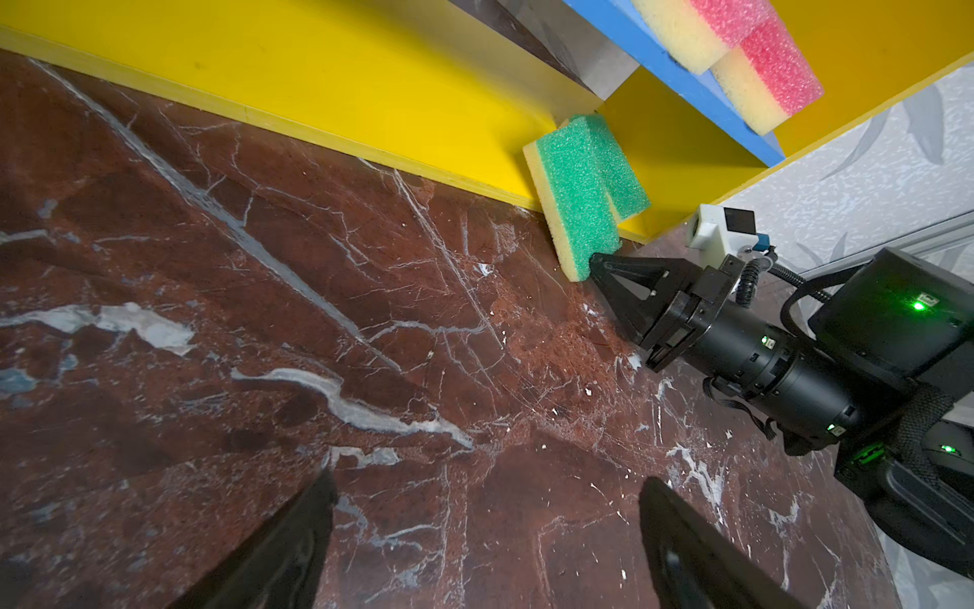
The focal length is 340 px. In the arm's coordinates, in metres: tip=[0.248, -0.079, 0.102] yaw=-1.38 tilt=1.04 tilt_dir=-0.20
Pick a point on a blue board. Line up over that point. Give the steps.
Blue board: pixel (617, 20)
Spot straight below the gripper: (373, 495)
Error right in the image ~ 0.049 m
Error up in the image ~ 0.196 m
Image right, in the arm's axes = (cos(yaw), sin(yaw)) = (cos(-1.38), sin(-1.38)) = (0.190, -0.982)
Image up, in the arm's axes = (-sin(yaw), cos(yaw)) = (0.982, 0.190)
Move = error right * image right + error up * image up = 0.049 * (0.190, -0.982) + 0.196 * (0.982, 0.190) = (0.202, -0.011) m
New position = tip + move = (0.248, -0.079) + (0.202, -0.011) = (0.450, -0.090) m
Length of the move = sqrt(0.202**2 + (-0.011)**2) = 0.202 m
Lined up to begin with (within 0.02 m)? 0.202 >= 0.02, so no
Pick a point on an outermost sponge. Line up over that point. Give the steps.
Outermost sponge: pixel (573, 193)
Spot straight below the gripper: (373, 495)
Error right in the image ~ 0.137 m
Error up in the image ~ 0.220 m
Image right, in the arm's axes = (cos(yaw), sin(yaw)) = (cos(-1.38), sin(-1.38)) = (0.190, -0.982)
Image up, in the arm's axes = (-sin(yaw), cos(yaw)) = (0.982, 0.190)
Move = error right * image right + error up * image up = 0.137 * (0.190, -0.982) + 0.220 * (0.982, 0.190) = (0.242, -0.093) m
New position = tip + move = (0.248, -0.079) + (0.242, -0.093) = (0.490, -0.172) m
Length of the move = sqrt(0.242**2 + (-0.093)**2) = 0.259 m
Lined up to begin with (within 0.02 m)? 0.259 >= 0.02, so no
